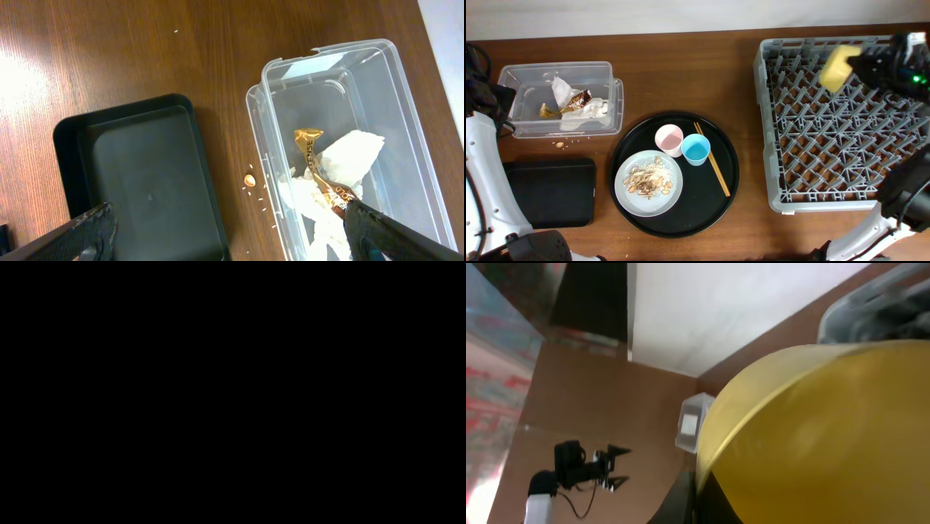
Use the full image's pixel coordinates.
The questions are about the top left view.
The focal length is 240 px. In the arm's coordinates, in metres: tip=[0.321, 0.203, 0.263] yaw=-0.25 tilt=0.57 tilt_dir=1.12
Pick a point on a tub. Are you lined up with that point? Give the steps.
Tub: pixel (406, 94)
Where the gripper would land: (209, 171)
Gap right in the image ≈ 0.252 m
Gap up in the image ≈ 0.107 m
Image right, in the arm's axes = (cos(yaw), sin(yaw)) = (cos(-0.25), sin(-0.25)) = (0.969, -0.247)
Image up, in the arm's axes = (-sin(yaw), cos(yaw)) = (0.247, 0.969)
Move = gap right · image right + gap up · image up = 0.252 · (0.969, -0.247) + 0.107 · (0.247, 0.969) = (0.271, 0.041) m
New position = tip + move = (0.321, 0.203) + (0.271, 0.041) = (0.592, 0.244) m
Distance to move = √(0.271² + 0.041²) = 0.274 m
Lined up (within 0.02 m)? 0.274 ≥ 0.02, so no
